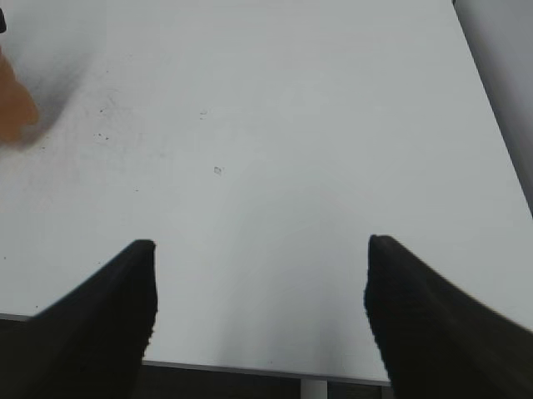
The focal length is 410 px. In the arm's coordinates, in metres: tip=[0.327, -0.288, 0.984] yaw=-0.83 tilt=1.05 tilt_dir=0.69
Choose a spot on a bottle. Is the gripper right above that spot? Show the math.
Bottle: at (12, 104)
Going straight down, the gripper lands at: (230, 396)
Offset right in the image ~ -0.210 m
Offset up in the image ~ 0.237 m
Image right, in the arm's axes = (cos(yaw), sin(yaw)) = (cos(-0.83), sin(-0.83)) = (0.675, -0.738)
Image up, in the arm's axes = (-sin(yaw), cos(yaw)) = (0.738, 0.675)
Move = offset right * image right + offset up * image up = -0.210 * (0.675, -0.738) + 0.237 * (0.738, 0.675) = (0.033, 0.315) m
Goal = tip + move = (0.327, -0.288) + (0.033, 0.315) = (0.360, 0.027) m
Length of the move = sqrt(0.033**2 + 0.315**2) = 0.317 m
Lined up (within 0.02 m)? 0.317 >= 0.02, so no
